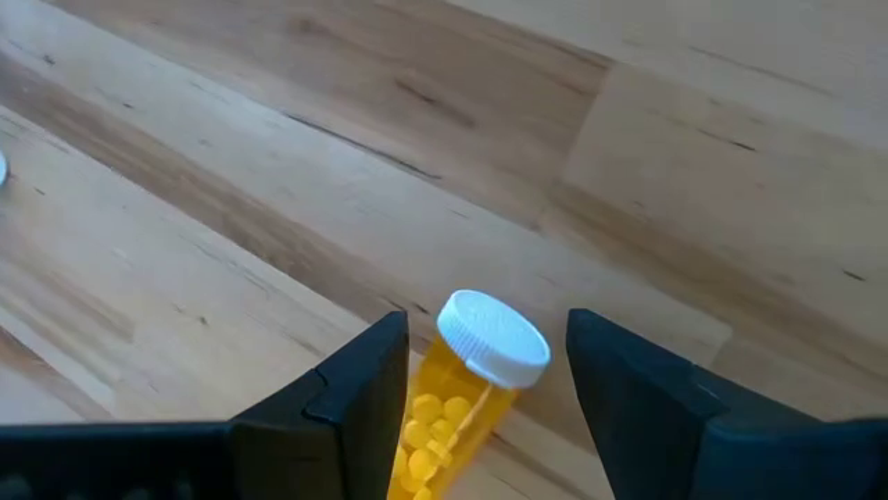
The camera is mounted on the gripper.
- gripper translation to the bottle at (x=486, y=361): left: 0.3 centimetres, down: 0.5 centimetres, back: 0.7 centimetres
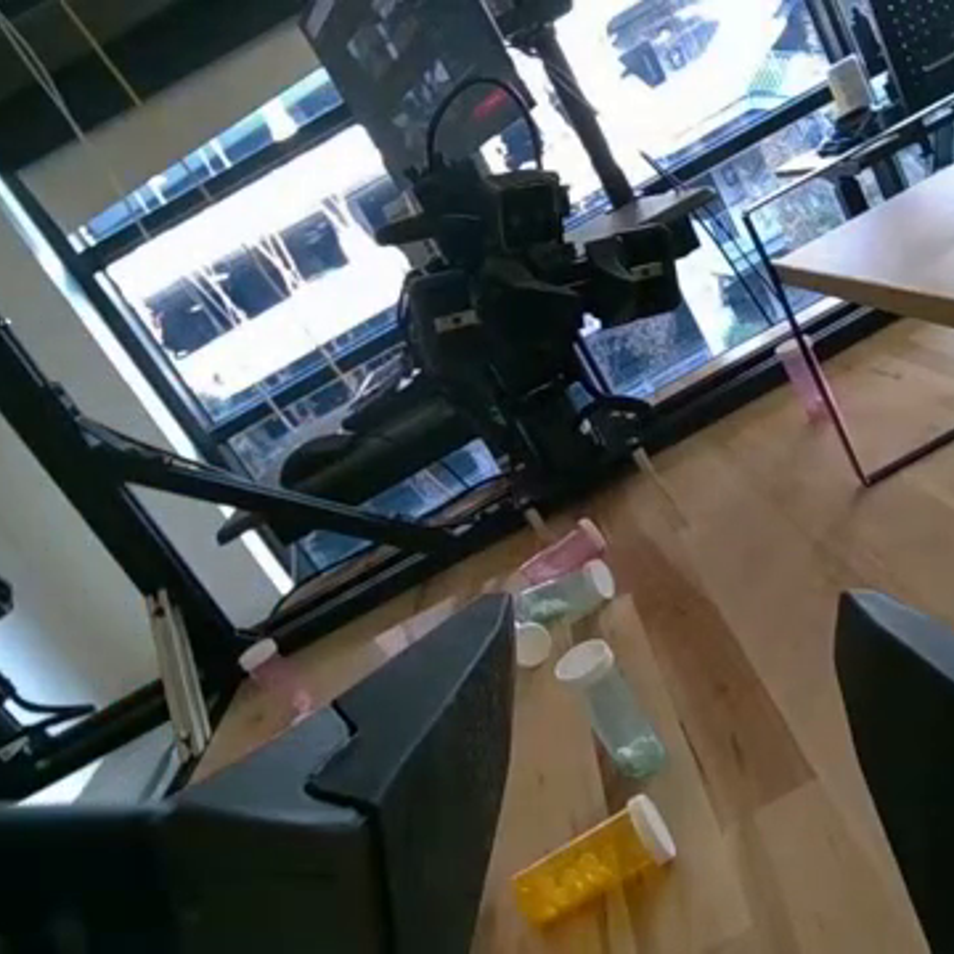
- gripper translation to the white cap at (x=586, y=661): left: 2.0 centimetres, down: 15.3 centimetres, forward: 23.1 centimetres
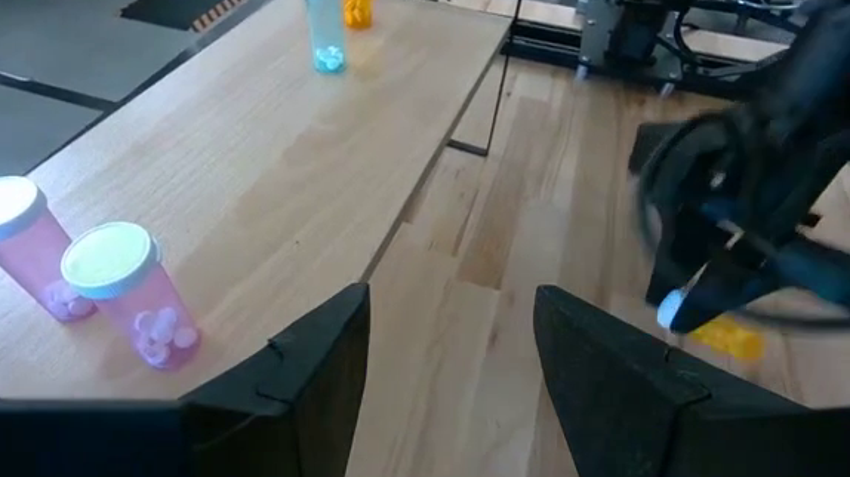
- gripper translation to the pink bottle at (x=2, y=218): left: 14.8 centimetres, up: 0.3 centimetres, forward: 5.2 centimetres
